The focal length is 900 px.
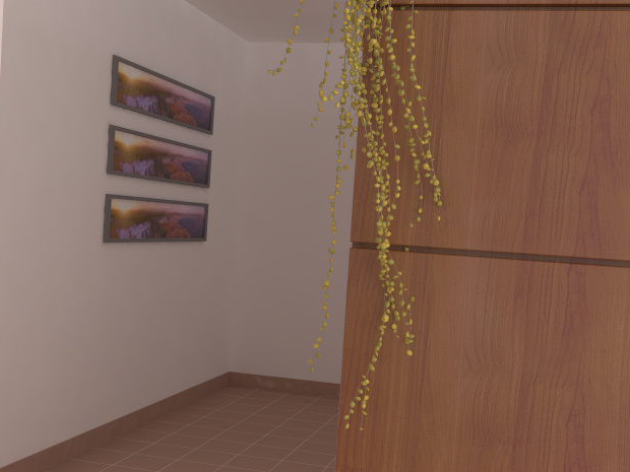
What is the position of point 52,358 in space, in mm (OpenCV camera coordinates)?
(-1224, 573, 4165)

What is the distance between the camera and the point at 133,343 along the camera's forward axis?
16.4 ft

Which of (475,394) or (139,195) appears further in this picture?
(139,195)

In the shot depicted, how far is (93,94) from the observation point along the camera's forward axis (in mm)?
4401

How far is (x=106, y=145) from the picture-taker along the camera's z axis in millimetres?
4552

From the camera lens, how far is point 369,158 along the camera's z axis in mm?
1525

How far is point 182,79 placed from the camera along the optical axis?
543 cm

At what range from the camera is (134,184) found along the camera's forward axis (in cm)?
489

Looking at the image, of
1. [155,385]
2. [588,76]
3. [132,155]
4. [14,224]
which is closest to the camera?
[588,76]

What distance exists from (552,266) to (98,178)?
3.39 meters

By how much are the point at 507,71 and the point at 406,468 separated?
26.6 inches

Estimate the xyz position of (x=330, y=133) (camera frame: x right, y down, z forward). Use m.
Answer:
(0.11, -0.72, 6.39)

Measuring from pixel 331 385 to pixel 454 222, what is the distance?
5.01 meters

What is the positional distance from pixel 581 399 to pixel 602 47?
0.56 metres

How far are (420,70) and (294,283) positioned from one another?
16.4ft

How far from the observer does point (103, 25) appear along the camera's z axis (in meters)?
4.45

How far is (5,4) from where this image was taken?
366 centimetres

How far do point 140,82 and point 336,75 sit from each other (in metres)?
1.89

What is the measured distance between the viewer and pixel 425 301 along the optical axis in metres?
1.50

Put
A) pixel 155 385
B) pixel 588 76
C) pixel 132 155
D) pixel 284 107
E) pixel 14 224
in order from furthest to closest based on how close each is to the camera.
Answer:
1. pixel 284 107
2. pixel 155 385
3. pixel 132 155
4. pixel 14 224
5. pixel 588 76

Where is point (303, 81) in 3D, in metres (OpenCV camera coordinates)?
(-0.08, -1.10, 6.44)

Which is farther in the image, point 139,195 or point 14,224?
point 139,195
